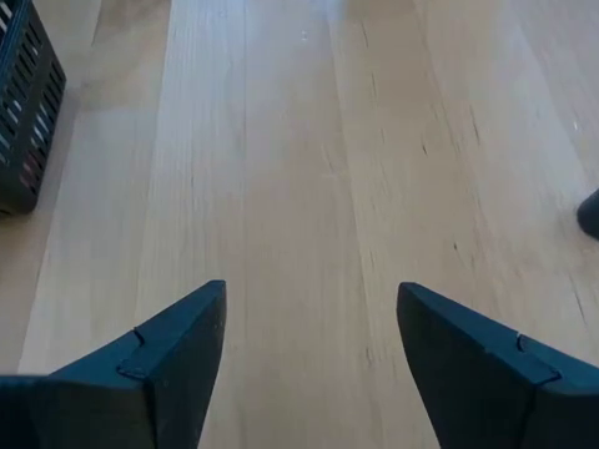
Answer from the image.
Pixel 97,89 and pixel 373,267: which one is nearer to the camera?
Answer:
pixel 373,267
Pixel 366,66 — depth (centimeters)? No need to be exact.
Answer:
21
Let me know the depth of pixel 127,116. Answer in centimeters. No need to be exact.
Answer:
21
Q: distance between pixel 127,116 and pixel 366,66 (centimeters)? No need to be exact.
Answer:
13
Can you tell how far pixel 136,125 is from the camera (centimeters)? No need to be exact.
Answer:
20
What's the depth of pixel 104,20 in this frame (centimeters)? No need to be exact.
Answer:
24
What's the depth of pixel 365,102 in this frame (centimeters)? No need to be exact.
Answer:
20
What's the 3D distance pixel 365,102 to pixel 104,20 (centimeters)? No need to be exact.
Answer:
17
